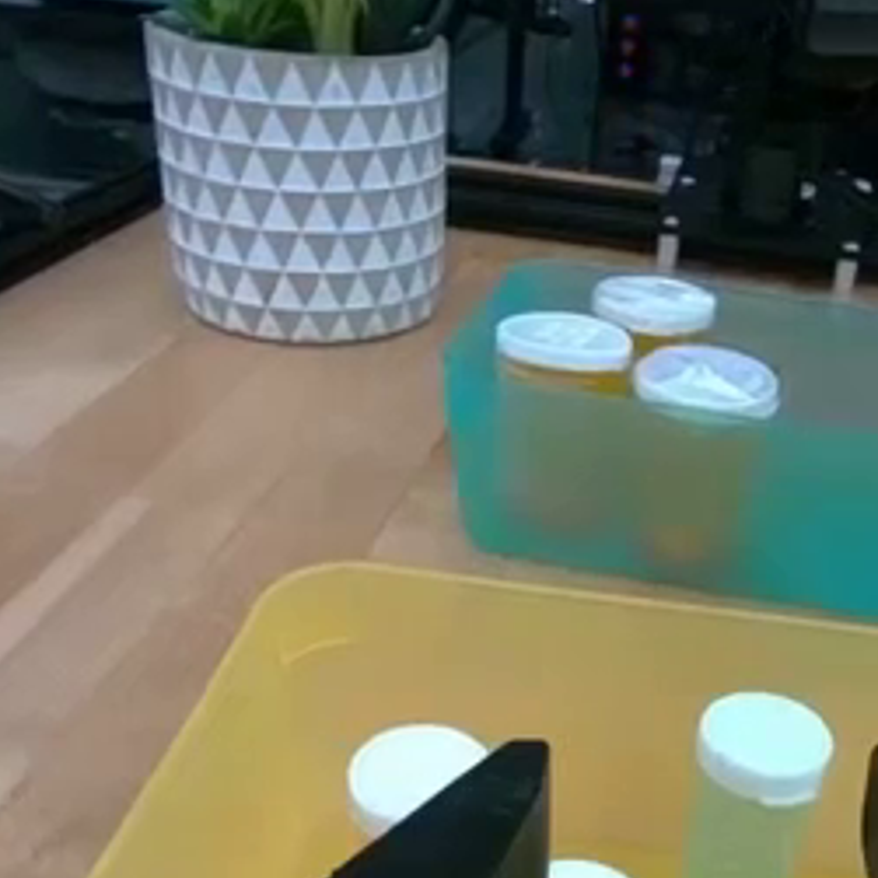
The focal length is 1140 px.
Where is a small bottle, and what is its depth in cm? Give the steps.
Pixel: (764, 736)
Edges: (692, 831), (796, 845)
Size in the image = √((796 − 692)² + (845 − 831)²) = 105 px
Physical size ≈ 2.1 cm
Distance from the camera = focal length × physical size ÷ size in the image = 1140 × 2.1 ÷ 105 = 22.8 cm
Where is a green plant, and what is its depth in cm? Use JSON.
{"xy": [292, 15], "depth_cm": 46.8}
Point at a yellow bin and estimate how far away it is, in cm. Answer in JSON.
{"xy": [376, 645], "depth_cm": 26.3}
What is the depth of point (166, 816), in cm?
20.4
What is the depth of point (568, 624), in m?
0.259
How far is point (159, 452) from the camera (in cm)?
43.5
